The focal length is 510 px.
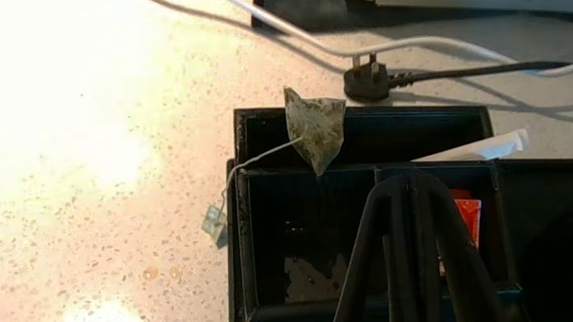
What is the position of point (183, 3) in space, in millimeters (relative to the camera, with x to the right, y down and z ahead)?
(-88, -137, 484)

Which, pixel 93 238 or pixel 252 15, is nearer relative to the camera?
pixel 93 238

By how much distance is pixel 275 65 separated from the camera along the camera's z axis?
44.8 centimetres

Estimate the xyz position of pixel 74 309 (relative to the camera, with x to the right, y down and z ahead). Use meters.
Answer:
(-0.126, 0.091, 0.324)

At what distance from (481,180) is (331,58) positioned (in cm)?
19.9

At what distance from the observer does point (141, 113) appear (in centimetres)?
41.1

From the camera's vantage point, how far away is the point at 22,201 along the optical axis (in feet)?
1.195

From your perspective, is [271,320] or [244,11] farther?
[244,11]

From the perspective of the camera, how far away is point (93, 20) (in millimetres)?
465

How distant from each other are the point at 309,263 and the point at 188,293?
0.079 metres

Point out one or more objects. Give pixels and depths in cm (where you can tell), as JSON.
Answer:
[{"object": "grey-brown tea bag", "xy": [314, 129], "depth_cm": 27.6}, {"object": "black compartment box", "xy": [365, 185]}]

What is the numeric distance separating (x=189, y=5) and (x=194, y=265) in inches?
9.82

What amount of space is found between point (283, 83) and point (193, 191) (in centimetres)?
12.4

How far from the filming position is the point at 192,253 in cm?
34.7

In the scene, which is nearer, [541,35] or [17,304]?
[17,304]

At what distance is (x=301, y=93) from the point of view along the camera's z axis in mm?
432

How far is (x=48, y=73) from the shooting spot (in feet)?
1.407

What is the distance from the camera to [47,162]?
0.383 metres
